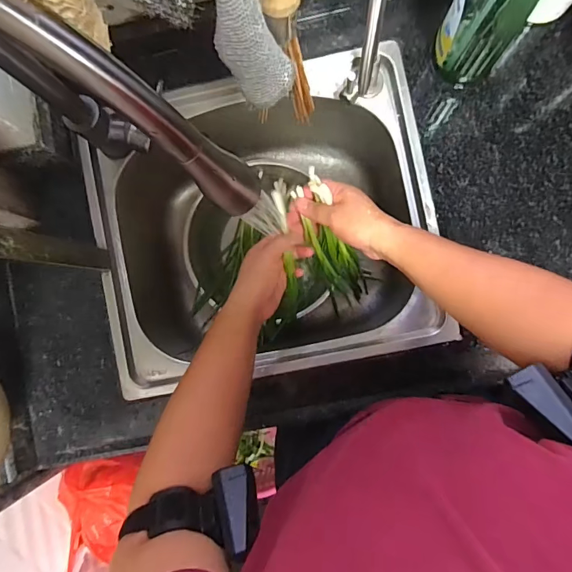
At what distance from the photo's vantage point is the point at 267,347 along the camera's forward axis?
61.0 cm

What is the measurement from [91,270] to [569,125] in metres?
0.663

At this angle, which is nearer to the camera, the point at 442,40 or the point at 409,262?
the point at 409,262

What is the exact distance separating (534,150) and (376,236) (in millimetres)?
283

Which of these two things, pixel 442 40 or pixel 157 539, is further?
pixel 442 40

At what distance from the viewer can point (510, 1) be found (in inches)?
16.63

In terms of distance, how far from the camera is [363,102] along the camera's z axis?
1.926 ft

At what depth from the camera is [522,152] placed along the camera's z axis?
53.7 cm

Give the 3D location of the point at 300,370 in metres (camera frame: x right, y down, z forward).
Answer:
(0.020, 0.113, 0.547)

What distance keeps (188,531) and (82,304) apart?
0.362 m

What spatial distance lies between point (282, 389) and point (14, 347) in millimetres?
372

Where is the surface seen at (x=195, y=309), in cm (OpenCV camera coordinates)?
(-14.6, 3.8, 66.9)

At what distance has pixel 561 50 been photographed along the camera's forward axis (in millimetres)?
535

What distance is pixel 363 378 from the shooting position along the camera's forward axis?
0.548 meters

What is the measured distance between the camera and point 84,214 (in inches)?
22.60

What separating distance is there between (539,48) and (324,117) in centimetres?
30.2

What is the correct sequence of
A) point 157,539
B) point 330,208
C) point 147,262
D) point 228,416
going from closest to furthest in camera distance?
point 157,539 → point 228,416 → point 330,208 → point 147,262

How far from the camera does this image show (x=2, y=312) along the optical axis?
21.86 inches

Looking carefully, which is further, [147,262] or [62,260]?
[147,262]

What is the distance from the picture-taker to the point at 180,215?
73.7cm

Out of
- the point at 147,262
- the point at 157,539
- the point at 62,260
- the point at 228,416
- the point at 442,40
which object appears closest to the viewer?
the point at 157,539

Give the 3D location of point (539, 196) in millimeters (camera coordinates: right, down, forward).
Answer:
(328, -116, 533)

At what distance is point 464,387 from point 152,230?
1.806 feet
